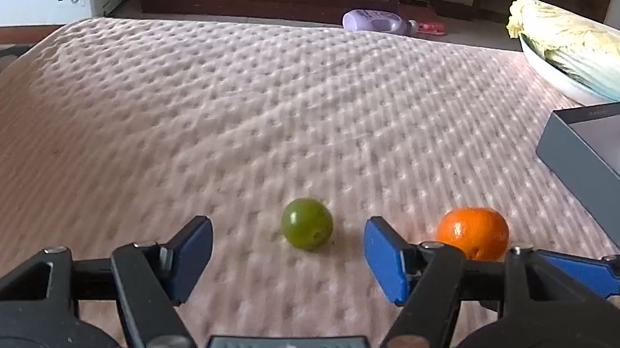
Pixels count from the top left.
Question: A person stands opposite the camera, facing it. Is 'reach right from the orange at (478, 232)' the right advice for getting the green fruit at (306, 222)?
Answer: yes

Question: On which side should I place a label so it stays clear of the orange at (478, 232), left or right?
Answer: left

